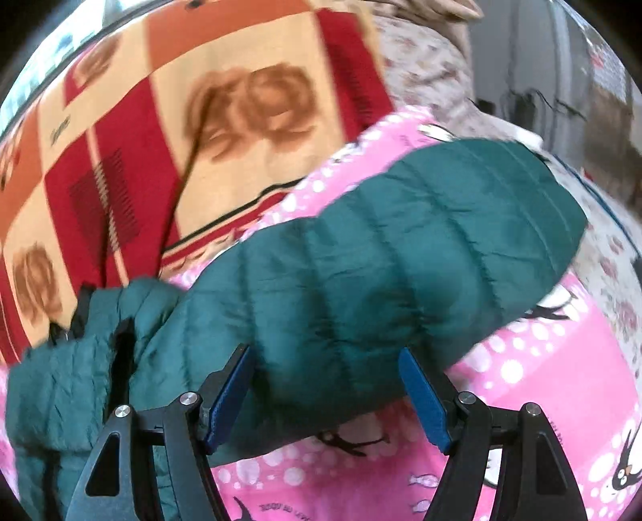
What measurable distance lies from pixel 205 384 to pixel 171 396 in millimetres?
66

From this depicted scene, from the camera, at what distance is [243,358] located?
0.099 meters

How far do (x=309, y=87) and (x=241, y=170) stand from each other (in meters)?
0.146

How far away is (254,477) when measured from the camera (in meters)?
0.134

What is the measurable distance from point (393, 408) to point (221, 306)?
146 millimetres

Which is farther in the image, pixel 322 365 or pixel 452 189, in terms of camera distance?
pixel 452 189

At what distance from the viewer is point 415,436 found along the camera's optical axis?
146 mm

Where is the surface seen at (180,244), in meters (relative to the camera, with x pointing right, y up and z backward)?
(-0.180, 0.050, -0.274)

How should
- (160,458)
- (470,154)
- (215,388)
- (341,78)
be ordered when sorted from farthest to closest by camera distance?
1. (341,78)
2. (470,154)
3. (160,458)
4. (215,388)

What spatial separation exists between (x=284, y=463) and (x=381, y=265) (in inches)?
6.05

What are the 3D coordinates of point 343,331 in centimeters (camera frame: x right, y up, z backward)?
(1.1, -2.6, -13.3)

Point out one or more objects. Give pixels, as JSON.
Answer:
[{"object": "pink sheet", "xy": [541, 380]}, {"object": "pale floral bedcover", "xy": [433, 67]}]

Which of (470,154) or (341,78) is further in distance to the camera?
(341,78)

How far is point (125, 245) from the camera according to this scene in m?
0.254

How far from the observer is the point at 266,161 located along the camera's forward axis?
27.4 cm

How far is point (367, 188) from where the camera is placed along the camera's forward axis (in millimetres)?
181

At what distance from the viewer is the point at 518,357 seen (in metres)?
0.111

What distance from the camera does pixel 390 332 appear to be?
0.128 m
